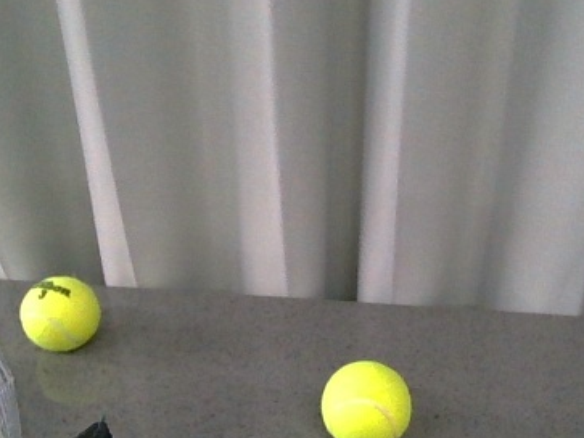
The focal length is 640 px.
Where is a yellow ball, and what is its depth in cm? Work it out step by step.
Position in the image: (58, 313)
Endpoints: (20, 314), (100, 314)
Size in the image = 100 − 20 = 80 px
Actual size ≈ 6.9 cm
Distance = focal length × actual size / size in the image = 640 × 6.9 / 80 = 55.2 cm
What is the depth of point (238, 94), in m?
0.593
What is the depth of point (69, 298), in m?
0.579
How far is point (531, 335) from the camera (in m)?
0.637
